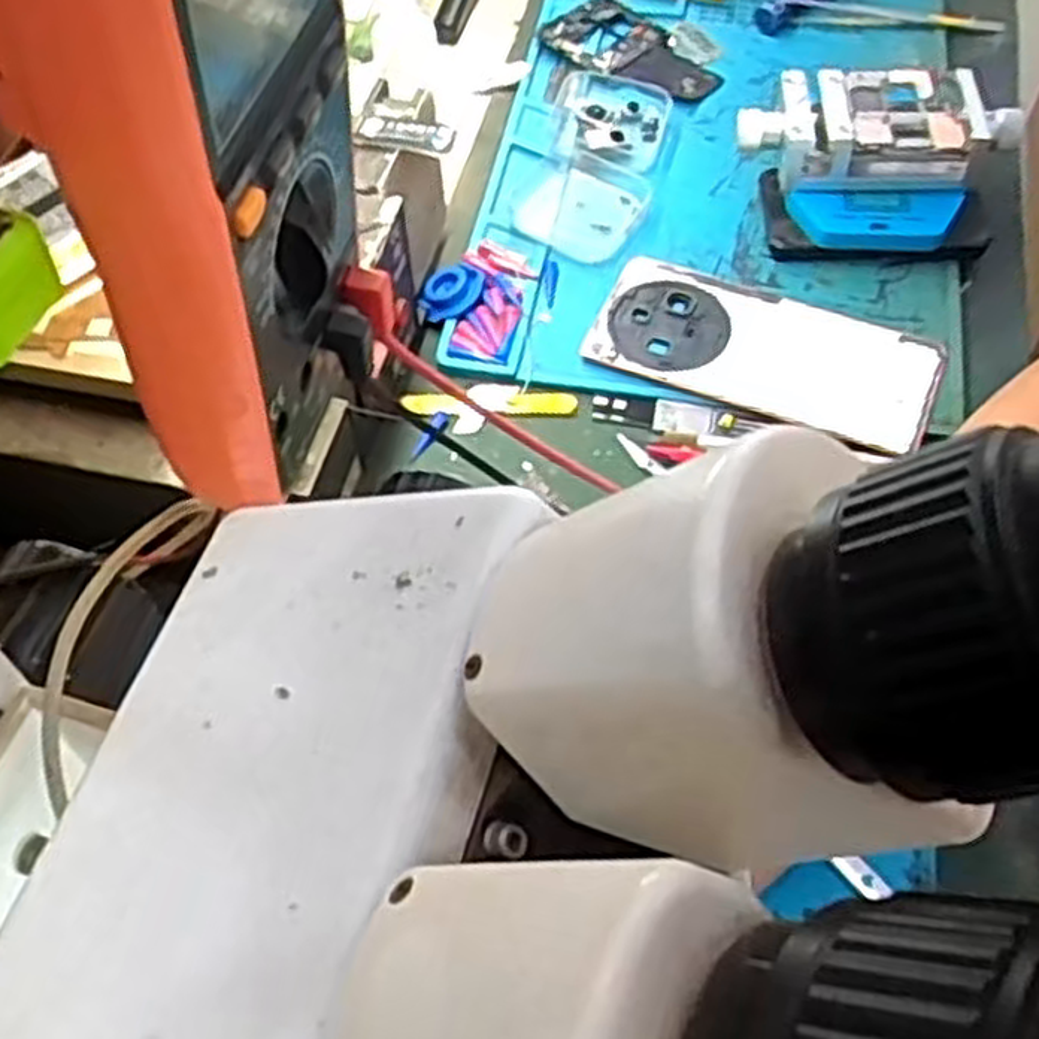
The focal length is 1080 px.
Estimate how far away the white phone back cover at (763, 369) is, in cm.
51.8
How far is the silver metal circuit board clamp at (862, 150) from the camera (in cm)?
55.0
